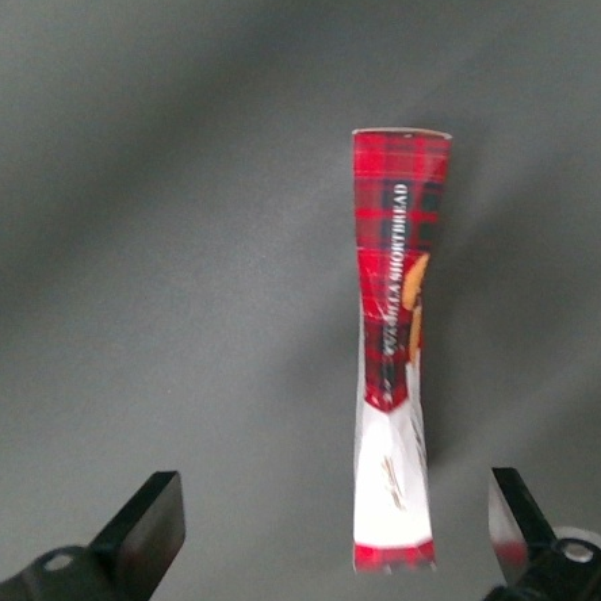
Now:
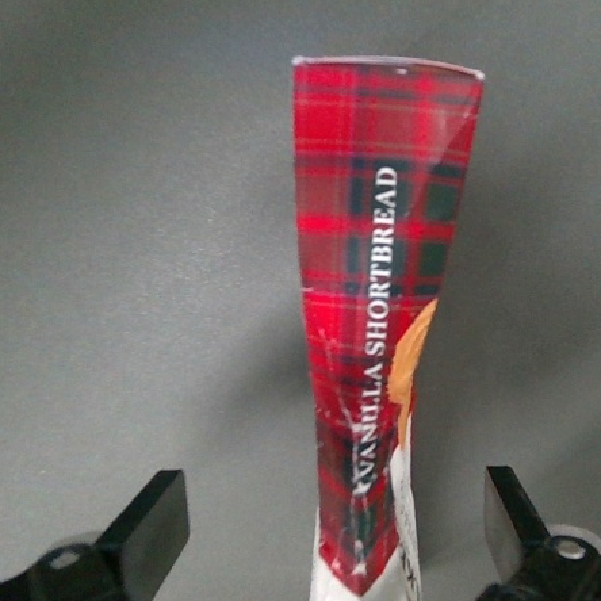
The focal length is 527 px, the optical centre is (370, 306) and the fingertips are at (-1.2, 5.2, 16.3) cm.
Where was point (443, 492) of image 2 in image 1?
[451, 409]
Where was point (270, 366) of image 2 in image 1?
[326, 336]
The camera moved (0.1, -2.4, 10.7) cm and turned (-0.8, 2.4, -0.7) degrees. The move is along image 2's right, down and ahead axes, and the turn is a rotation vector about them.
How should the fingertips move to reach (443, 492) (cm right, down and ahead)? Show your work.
Match in image 1: (451, 409)
Lens distortion: small
With the camera's turn undone = (451, 409) rotated by (0.8, -2.4, 0.7) degrees = (427, 402)
Disparity in y = 402 − 492 = -90 px
Pixels from centre = 402 − 306 = 96 px
Depth = (focal length × move down − pixels from centre × move ahead) / disparity = (527 × (-2.4) − 96 × 10.7) / (-90) = (-1264.8 − 1027.2) / (-90) = -2292 / (-90) = 25.5 cm
Right of the camera = (x − centre x) × depth / focal length = (443 − 370) × 25.5 / 527 = 3.5 cm
Down from the camera = (y − centre y) × depth / focal length = (492 − 306) × 25.5 / 527 = 9.0 cm
Offset = (right, down, depth) − fingertips = (3.5, 9.0, 25.5) − (-1.2, 5.2, 16.3) = (4.7, 3.8, 9.2) cm
Is that point where the fingertips would close? no
